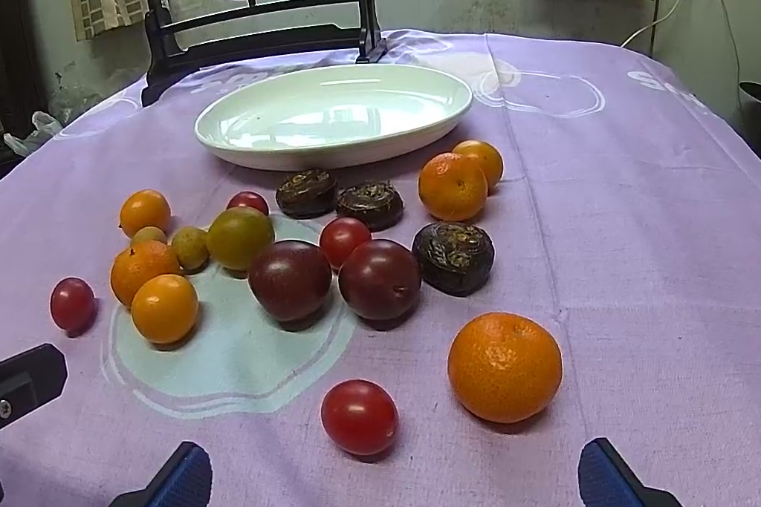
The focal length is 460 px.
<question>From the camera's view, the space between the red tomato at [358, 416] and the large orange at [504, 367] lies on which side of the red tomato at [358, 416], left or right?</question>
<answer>right</answer>
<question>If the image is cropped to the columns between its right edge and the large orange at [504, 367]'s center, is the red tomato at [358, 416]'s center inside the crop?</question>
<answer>no</answer>
